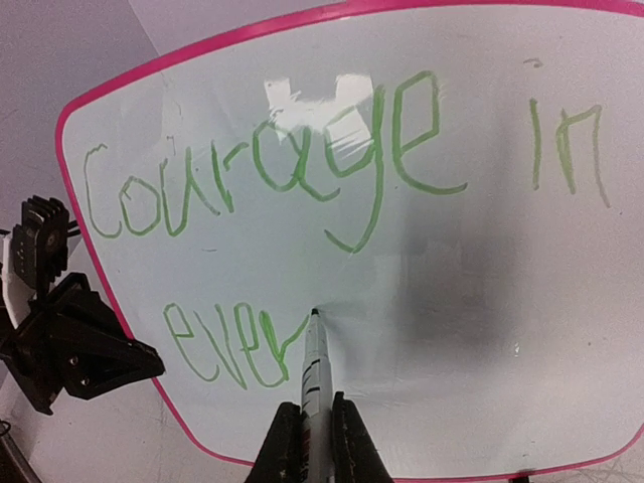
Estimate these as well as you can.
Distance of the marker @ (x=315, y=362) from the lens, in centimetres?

It's roughly 11.0 cm from the lens.

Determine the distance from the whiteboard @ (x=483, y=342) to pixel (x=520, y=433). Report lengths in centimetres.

Just about 8.7 cm.

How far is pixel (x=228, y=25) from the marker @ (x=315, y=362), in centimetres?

Around 62.5 cm.

